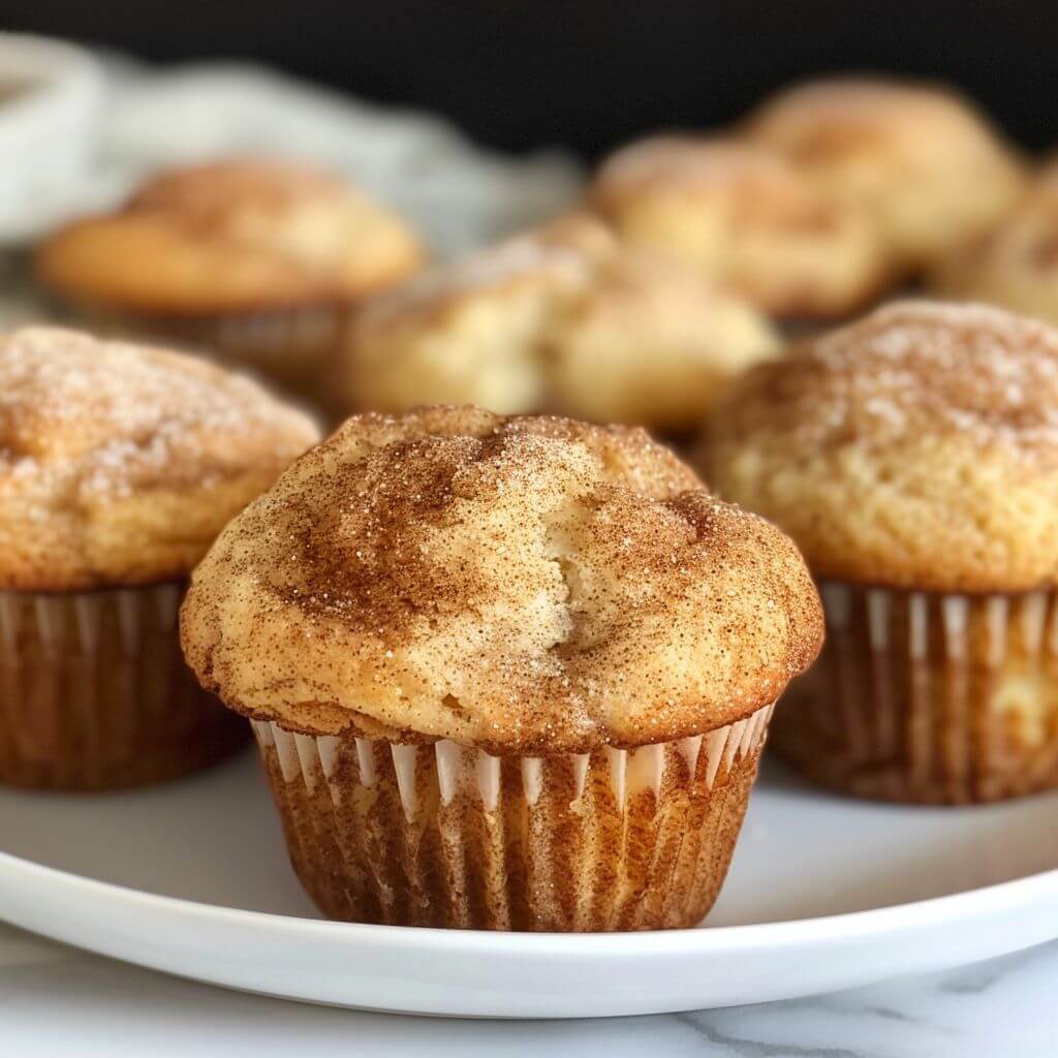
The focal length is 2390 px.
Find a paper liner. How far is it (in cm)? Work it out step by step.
Pixel: (511, 830)
Edge pixels: (287, 830), (736, 830)
Size in the image = 736 - 287 = 449 px
True size ≈ 5.8 cm
Depth = focal length · true size / size in the image = 2390 · 5.8 / 449 = 30.9 cm
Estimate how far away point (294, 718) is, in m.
0.298
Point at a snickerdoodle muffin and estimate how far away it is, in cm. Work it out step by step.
Pixel: (503, 666)
Edge pixels: (186, 598), (763, 730)
Size in the image = √((763 - 186)² + (730 - 598)²) = 592 px
True size ≈ 7.5 cm
Depth = focal length · true size / size in the image = 2390 · 7.5 / 592 = 30.3 cm
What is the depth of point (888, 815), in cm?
36.7
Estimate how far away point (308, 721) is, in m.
0.297
